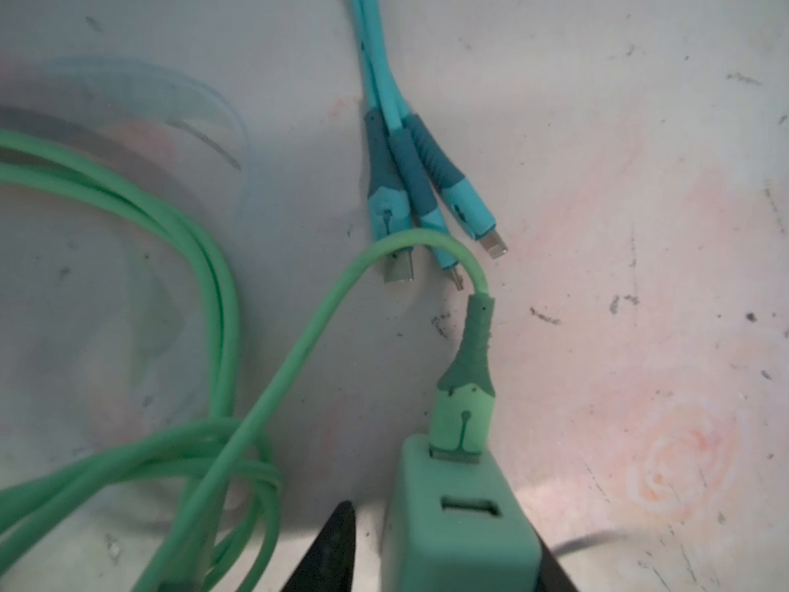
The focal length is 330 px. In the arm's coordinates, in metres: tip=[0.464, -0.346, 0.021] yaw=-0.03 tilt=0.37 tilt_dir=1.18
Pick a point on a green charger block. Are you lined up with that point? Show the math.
Green charger block: pixel (460, 539)
Going straight down, the gripper lands at: (417, 500)
Error right in the picture ≈ 0.003 m
Error up in the picture ≈ 0.017 m (as if seen from straight overhead; perspective puts the point's pixel below the landing spot)
Picture right, in the arm's axes = (cos(yaw), sin(yaw)) = (cos(-0.03), sin(-0.03)) = (1.000, -0.030)
Picture up, in the arm's axes = (-sin(yaw), cos(yaw)) = (0.030, 1.000)
Move = error right * picture right + error up * picture up = 0.003 * (1.000, -0.030) + 0.017 * (0.030, 1.000) = (0.004, 0.017) m
New position = tip + move = (0.464, -0.346) + (0.004, 0.017) = (0.468, -0.329) m
Length of the move = sqrt(0.004^2 + 0.017^2) = 0.017 m
Lined up (within 0.02 m)? 0.017 < 0.02, so yes
